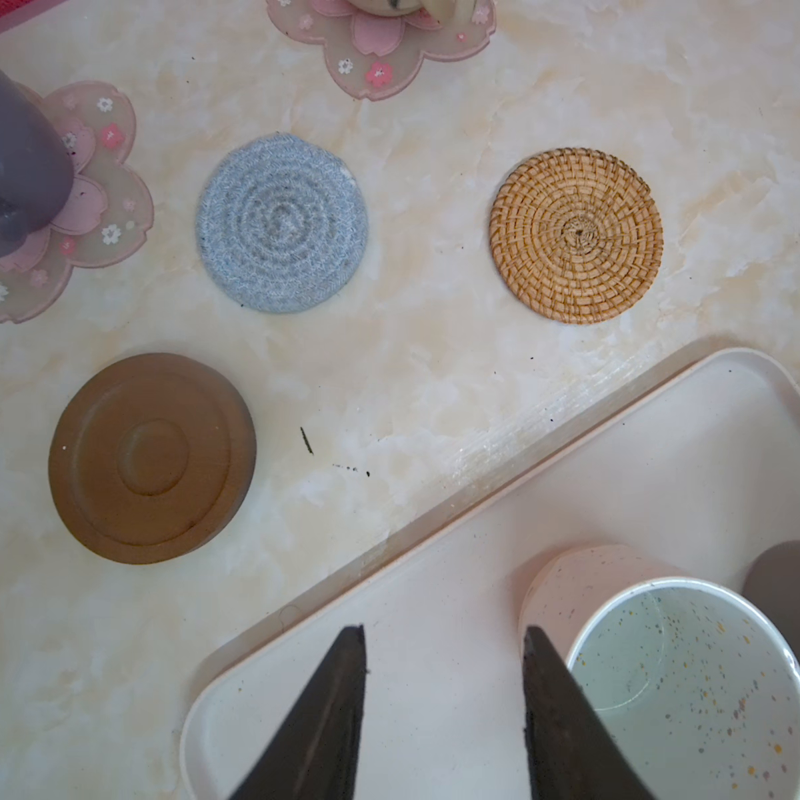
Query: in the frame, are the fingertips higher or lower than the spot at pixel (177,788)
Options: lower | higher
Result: higher
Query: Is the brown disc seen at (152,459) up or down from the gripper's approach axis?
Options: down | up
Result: down
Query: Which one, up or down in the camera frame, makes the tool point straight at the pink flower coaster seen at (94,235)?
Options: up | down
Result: up
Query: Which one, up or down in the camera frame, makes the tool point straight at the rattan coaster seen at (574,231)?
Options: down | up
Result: up
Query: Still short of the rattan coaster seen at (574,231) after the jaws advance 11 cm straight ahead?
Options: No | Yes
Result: Yes
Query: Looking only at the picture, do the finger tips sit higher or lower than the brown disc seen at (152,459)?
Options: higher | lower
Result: lower
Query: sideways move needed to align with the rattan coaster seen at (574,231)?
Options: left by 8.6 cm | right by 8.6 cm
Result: right by 8.6 cm
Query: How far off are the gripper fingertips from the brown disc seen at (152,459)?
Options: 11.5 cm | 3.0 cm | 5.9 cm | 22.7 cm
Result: 22.7 cm
